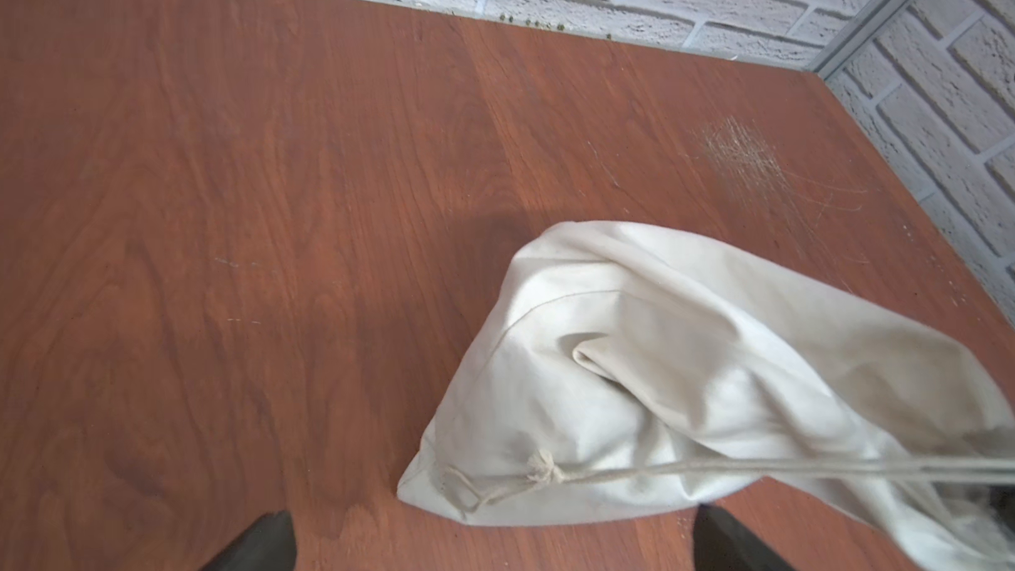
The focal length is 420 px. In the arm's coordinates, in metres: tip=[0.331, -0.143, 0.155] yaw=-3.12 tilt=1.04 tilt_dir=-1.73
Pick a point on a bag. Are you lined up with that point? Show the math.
Bag: pixel (665, 369)
Going straight down, the gripper lands at: (412, 544)
Error right in the image: about 0.067 m
Error up in the image: about 0.049 m
Image right, in the arm's axes = (cos(yaw), sin(yaw)) = (cos(-3.12), sin(-3.12)) = (-1.000, -0.022)
Image up, in the arm's axes = (-sin(yaw), cos(yaw)) = (0.022, -1.000)
Move = error right * image right + error up * image up = 0.067 * (-1.000, -0.022) + 0.049 * (0.022, -1.000) = (-0.066, -0.050) m
New position = tip + move = (0.331, -0.143) + (-0.066, -0.050) = (0.265, -0.193) m
Distance to move = sqrt((-0.066)^2 + (-0.050)^2) = 0.083 m
Lined up (within 0.02 m)? 0.083 >= 0.02, so no
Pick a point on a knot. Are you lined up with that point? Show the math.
Knot: pixel (544, 471)
Going straight down, the gripper lands at: (412, 544)
Error right in the image: about 0.035 m
Error up in the image: about 0.021 m
Image right, in the arm's axes = (cos(yaw), sin(yaw)) = (cos(-3.12), sin(-3.12)) = (-1.000, -0.022)
Image up, in the arm's axes = (-sin(yaw), cos(yaw)) = (0.022, -1.000)
Move = error right * image right + error up * image up = 0.035 * (-1.000, -0.022) + 0.021 * (0.022, -1.000) = (-0.035, -0.022) m
New position = tip + move = (0.331, -0.143) + (-0.035, -0.022) = (0.296, -0.165) m
Distance to move = sqrt((-0.035)^2 + (-0.022)^2) = 0.041 m
Lined up (within 0.02 m)? 0.041 >= 0.02, so no
